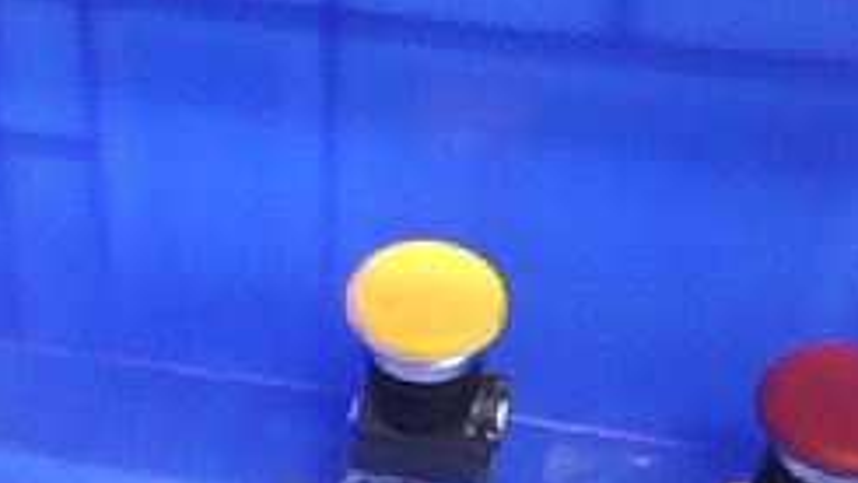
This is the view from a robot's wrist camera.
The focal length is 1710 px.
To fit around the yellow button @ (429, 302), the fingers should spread 4 cm.
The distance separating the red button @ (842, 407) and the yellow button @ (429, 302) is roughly 9 cm.
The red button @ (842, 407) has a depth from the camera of 37 cm.
